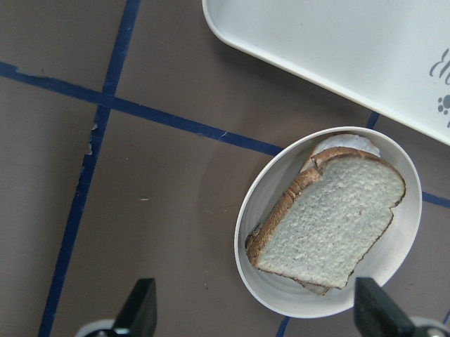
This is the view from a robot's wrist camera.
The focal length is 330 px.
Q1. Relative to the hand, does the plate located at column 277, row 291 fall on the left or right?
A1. right

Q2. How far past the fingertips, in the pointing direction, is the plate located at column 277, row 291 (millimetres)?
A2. 167

